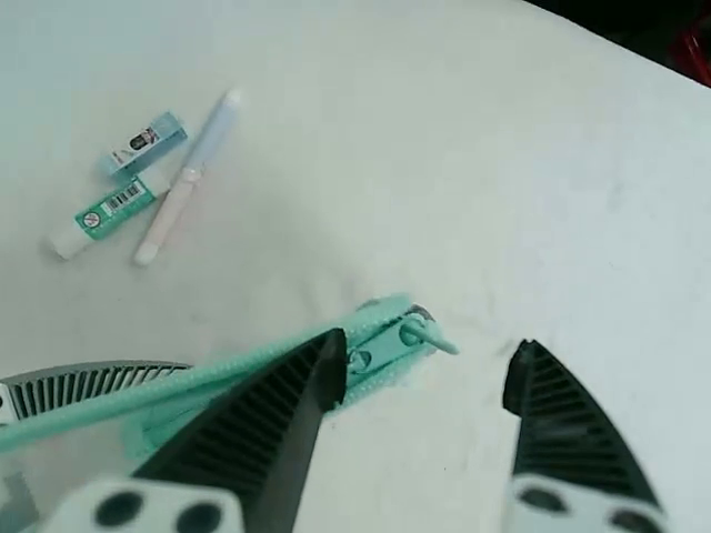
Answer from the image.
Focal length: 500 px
- From this vantage point, how far off is the point at x=147, y=255?
- roughly 33.6 centimeters
- Is it the point at x=27, y=353 or the point at x=454, y=78 that's closer to the camera?
- the point at x=27, y=353
- Depth reading at the point at x=394, y=421?
- roughly 32.9 centimeters
- what depth is the point at x=364, y=421 at
- roughly 32.7 centimeters
- Estimate the distance from the camera to the point at x=417, y=231.
- roughly 35.5 centimeters
- Find the distance between the point at x=182, y=305 and the camera.
- roughly 33.3 centimeters
